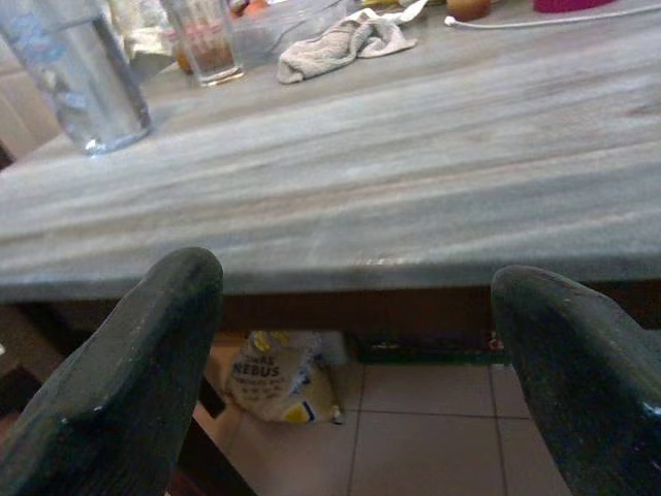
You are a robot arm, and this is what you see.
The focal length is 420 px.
Along the viewing direction, how far away is the spot at pixel (326, 191)?
A) 24.4 cm
B) 14.3 cm
A
Which one is closer to the lens, the spot at pixel (407, 97) or the spot at pixel (455, 423), in this image?
A) the spot at pixel (407, 97)
B) the spot at pixel (455, 423)
A
Can you tell if the spot at pixel (470, 218) is more than 9 cm away from the camera?
A) Yes
B) No
A
